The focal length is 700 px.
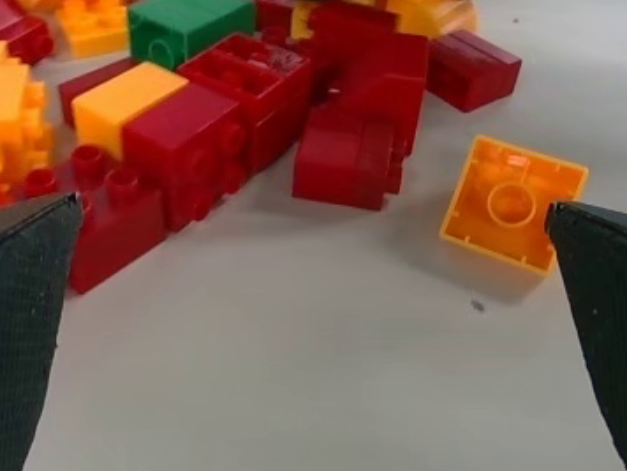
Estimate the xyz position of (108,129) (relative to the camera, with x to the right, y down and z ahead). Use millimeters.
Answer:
(-61, -31, 201)

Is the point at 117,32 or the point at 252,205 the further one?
the point at 117,32

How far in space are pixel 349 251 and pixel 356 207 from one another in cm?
2.0

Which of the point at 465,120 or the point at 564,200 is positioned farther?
the point at 465,120

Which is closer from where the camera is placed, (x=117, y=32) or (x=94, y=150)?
(x=94, y=150)

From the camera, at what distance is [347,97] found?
23.6cm

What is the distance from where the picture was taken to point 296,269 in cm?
20.5

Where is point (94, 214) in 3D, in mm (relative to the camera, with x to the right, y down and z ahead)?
(-59, -6, 185)

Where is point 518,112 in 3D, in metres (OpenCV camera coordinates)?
(0.080, -0.049, 0.276)

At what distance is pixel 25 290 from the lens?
0.258 feet

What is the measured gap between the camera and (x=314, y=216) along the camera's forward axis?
0.223 m

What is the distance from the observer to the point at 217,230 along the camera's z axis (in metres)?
0.215

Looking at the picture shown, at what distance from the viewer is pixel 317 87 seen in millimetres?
250

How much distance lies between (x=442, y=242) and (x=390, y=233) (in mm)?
16

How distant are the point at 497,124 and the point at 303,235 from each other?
10.0cm

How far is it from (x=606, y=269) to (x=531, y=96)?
210mm

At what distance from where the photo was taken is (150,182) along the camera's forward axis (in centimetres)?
19.9

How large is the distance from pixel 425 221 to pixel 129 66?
13.0cm

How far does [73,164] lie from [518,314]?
133mm

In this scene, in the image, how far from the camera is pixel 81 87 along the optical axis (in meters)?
0.245

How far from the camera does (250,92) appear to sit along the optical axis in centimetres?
22.8
